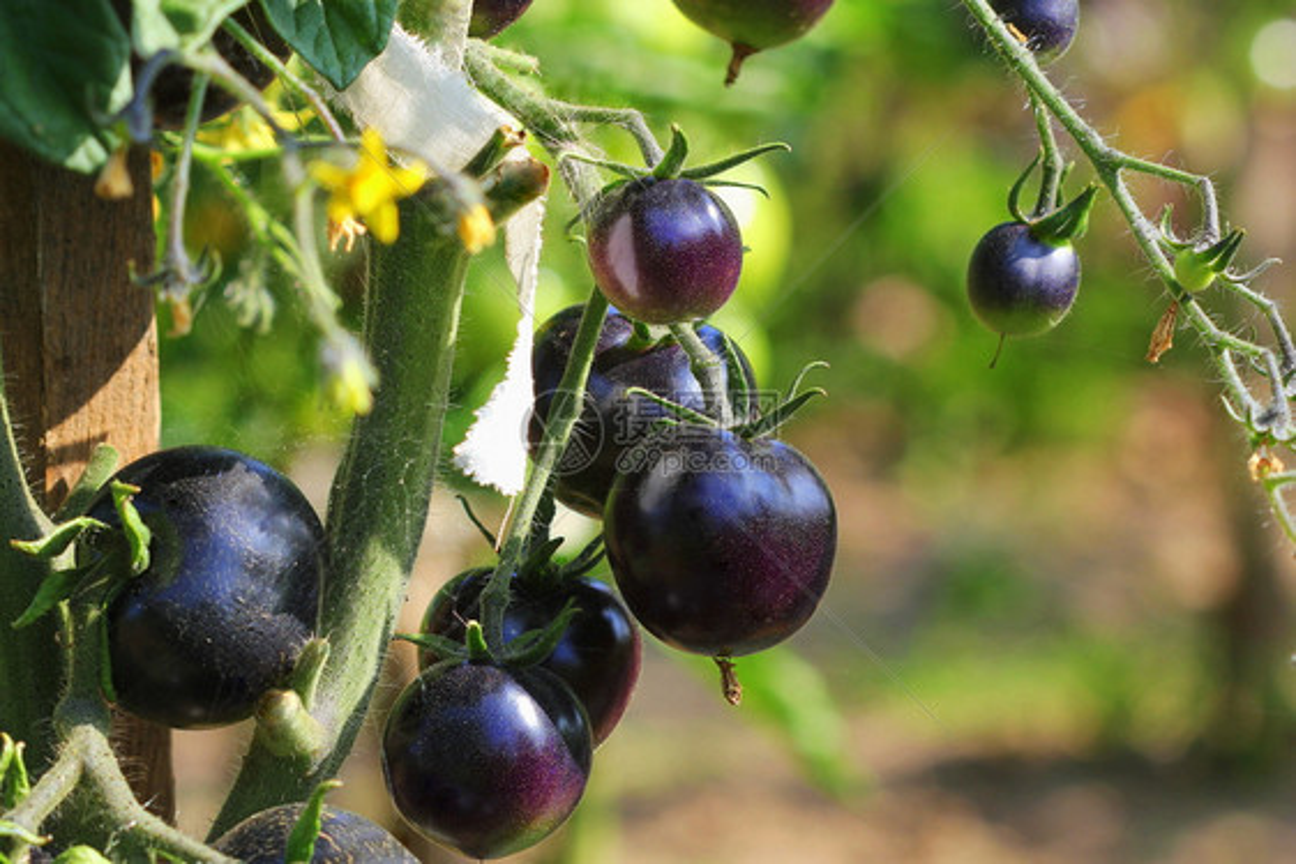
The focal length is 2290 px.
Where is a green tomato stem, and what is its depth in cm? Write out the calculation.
Pixel: (584, 337)
Endpoints: (501, 646), (552, 102)
Size in the image = √((552 - 501)² + (646 - 102)²) = 546 px
True size ≈ 11.0 cm
Depth = focal length · true size / size in the image = 2290 · 11.0 / 546 = 46.1 cm
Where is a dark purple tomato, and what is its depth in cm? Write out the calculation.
Pixel: (211, 586)
Endpoints: (187, 726), (234, 452)
Size in the image = √((234 - 187)² + (726 - 452)²) = 278 px
True size ≈ 5.2 cm
Depth = focal length · true size / size in the image = 2290 · 5.2 / 278 = 42.8 cm
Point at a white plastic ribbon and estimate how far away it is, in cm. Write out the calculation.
Pixel: (450, 137)
Endpoints: (404, 31), (520, 487)
Size in the image = √((520 - 404)² + (487 - 31)²) = 471 px
True size ≈ 9.1 cm
Depth = focal length · true size / size in the image = 2290 · 9.1 / 471 = 44.2 cm
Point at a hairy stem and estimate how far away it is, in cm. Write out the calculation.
Pixel: (374, 494)
Endpoints: (300, 798), (434, 208)
Size in the image = √((434 - 300)² + (798 - 208)²) = 605 px
True size ≈ 12.3 cm
Depth = focal length · true size / size in the image = 2290 · 12.3 / 605 = 46.6 cm
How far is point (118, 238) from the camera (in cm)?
48.9
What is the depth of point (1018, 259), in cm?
49.8
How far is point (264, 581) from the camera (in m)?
0.43
